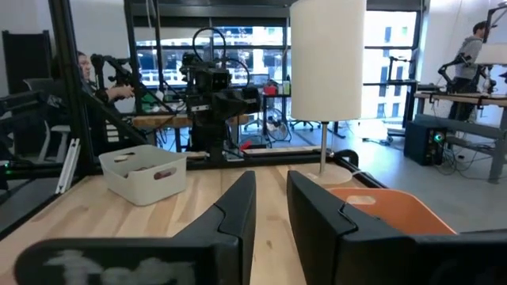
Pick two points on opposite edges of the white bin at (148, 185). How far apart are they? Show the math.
True span ≈ 18.9 cm
Edge pixels: (107, 183), (185, 165)
Apparent span = √((185 − 107)² + (183 − 165)²) = 80 px
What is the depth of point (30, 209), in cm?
53.0
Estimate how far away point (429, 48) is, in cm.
395.1
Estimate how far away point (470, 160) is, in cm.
324.5
